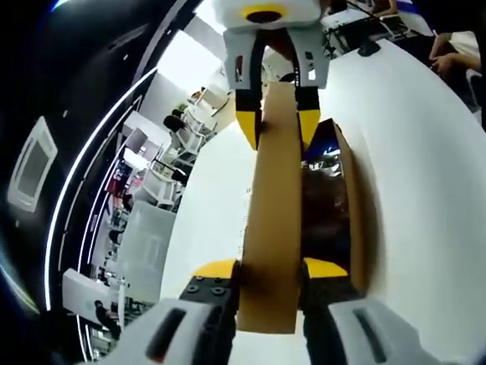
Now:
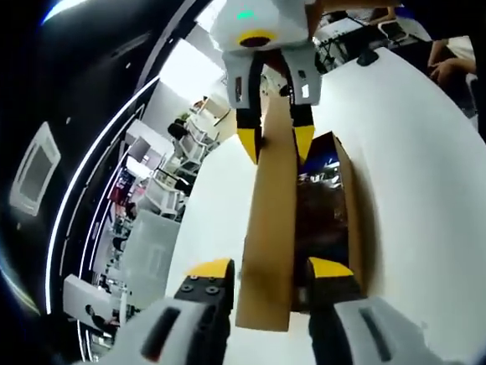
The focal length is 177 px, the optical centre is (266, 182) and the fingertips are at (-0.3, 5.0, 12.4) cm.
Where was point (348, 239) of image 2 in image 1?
[350, 230]
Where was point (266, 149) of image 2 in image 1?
[267, 134]
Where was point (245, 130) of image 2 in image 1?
[244, 113]
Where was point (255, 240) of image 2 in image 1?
[256, 233]
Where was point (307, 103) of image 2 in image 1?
[314, 86]
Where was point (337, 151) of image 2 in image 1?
[337, 139]
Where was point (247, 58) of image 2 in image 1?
[250, 36]
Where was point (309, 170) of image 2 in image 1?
[309, 158]
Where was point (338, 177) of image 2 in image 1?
[339, 165]
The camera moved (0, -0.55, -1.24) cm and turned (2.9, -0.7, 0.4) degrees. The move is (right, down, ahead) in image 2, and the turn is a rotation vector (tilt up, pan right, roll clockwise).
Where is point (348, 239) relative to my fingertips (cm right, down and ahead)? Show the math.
Same point in image 1: (350, 230)
Lens distortion: too large to triangulate
Depth by eye ≈ 19.8 cm
Right of the camera ≈ 10.4 cm
Down from the camera ≈ 7.1 cm
From the fingertips = (right, down, depth) - fingertips = (10.4, 7.1, 19.8) - (-0.3, 5.0, 12.4) = (10.7, 2.1, 7.4) cm
Between the fingers? no
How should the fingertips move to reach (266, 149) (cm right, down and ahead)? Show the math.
Same point in image 1: (267, 134)
Lens distortion: small
Corrected for the turn = (267, 134) rotated by (-2.9, 0.7, -0.4) degrees = (269, 143)
Disparity in y = 143 - 149 = -6 px, too small to triangulate
Depth by eye ≈ 20.1 cm
Right of the camera = (x - centre x) × depth / focal length = (266 - 266) × 20.1 / 177 = 0.0 cm
Down from the camera = (y - centre y) × depth / focal length = (149 - 182) × 20.1 / 177 = -3.7 cm
From the fingertips = (right, down, depth) - fingertips = (0.0, -3.7, 20.1) - (-0.3, 5.0, 12.4) = (0.3, -8.7, 7.7) cm
Between the fingers? no
